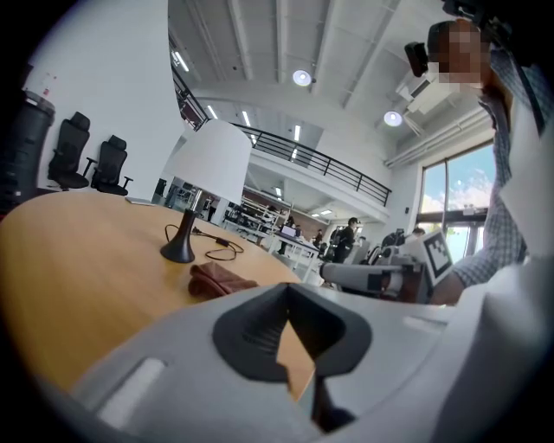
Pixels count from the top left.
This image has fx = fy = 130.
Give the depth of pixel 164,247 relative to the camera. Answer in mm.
Roughly 265 mm.

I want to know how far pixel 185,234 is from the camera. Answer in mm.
It's 289 mm away.

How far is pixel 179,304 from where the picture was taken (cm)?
Somewhere near 15.9 cm.

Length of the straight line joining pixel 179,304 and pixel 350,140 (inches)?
~193.7 in

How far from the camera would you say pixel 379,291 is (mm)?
Roughly 121 mm.

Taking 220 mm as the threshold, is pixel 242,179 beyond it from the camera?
yes

